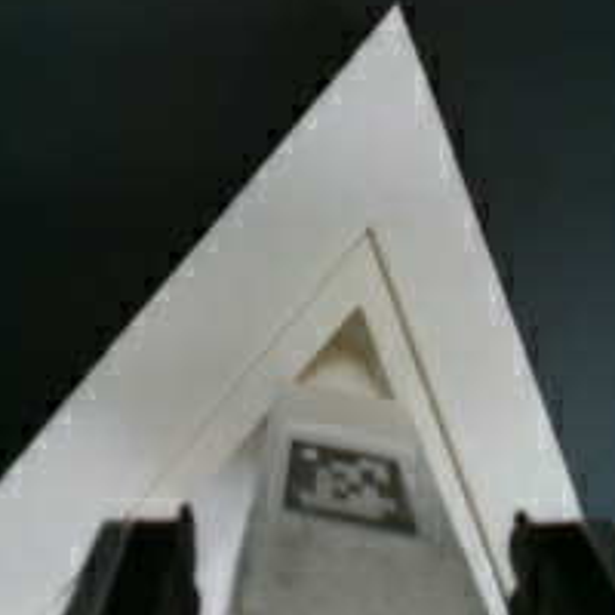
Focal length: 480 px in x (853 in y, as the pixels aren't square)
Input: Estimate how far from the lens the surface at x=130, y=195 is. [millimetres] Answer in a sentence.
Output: In this image, the depth of the surface at x=130, y=195 is roughly 137 mm.
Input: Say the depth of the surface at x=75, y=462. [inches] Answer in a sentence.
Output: The surface at x=75, y=462 is at a depth of 4.5 in.
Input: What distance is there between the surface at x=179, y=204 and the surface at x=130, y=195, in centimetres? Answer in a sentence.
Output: The Euclidean distance from the surface at x=179, y=204 to the surface at x=130, y=195 measures 1.4 cm.
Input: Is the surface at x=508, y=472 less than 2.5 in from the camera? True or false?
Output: false
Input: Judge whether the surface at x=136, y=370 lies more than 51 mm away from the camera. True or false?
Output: true
